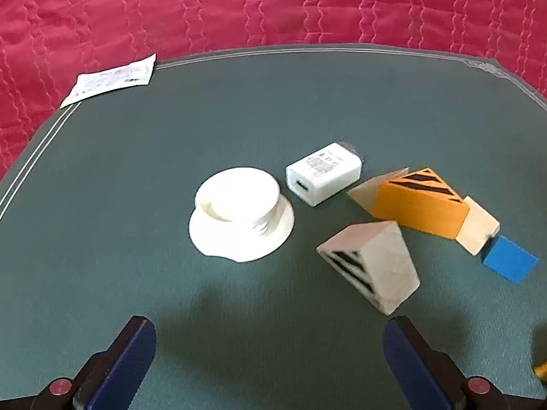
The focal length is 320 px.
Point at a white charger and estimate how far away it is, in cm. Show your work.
Location: (317, 176)
Opposite edges: (291, 191), (355, 153)
Size in the image = sqrt((355 - 291)**2 + (191 - 153)**2) = 74 px
Real size ~ 5.1 cm
Depth = focal length * real size / size in the image = 320 * 5.1 / 74 = 22.1 cm
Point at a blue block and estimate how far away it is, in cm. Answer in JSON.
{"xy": [504, 257], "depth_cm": 15.7}
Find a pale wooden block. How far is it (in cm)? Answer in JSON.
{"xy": [480, 226], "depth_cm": 17.5}
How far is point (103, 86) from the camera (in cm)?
39.6
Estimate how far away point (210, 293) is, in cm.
17.2
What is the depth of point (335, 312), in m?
0.161
